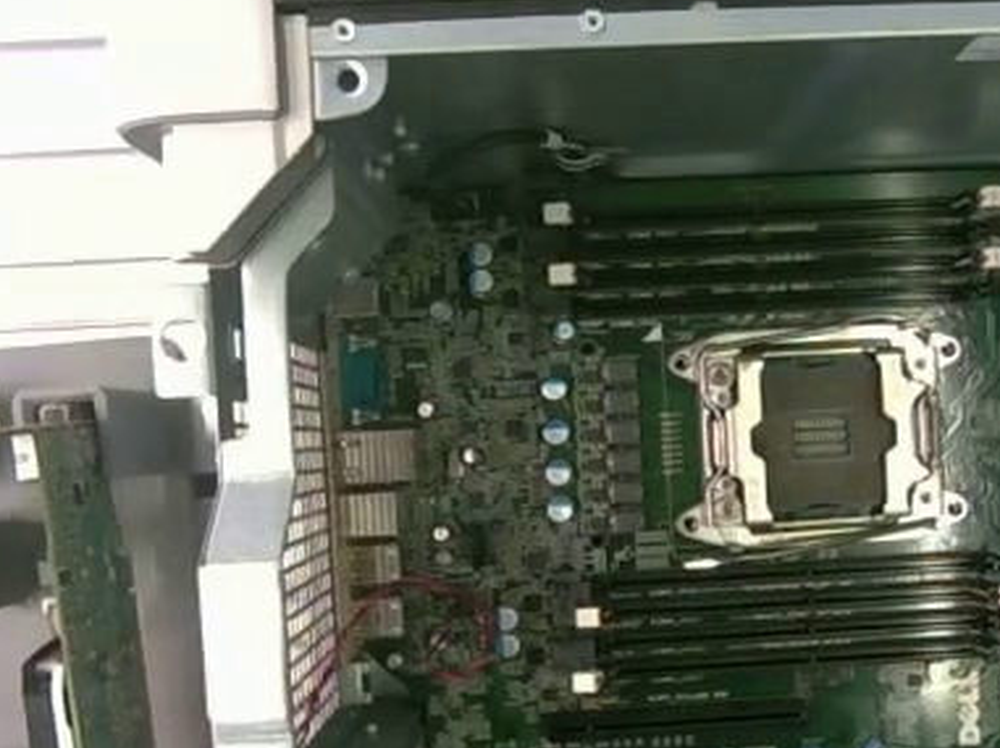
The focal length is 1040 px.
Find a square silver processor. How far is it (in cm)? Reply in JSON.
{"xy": [822, 423], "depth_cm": 35.9}
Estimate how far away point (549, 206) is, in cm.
34.1
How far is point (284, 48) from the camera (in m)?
0.207
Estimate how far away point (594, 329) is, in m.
0.358
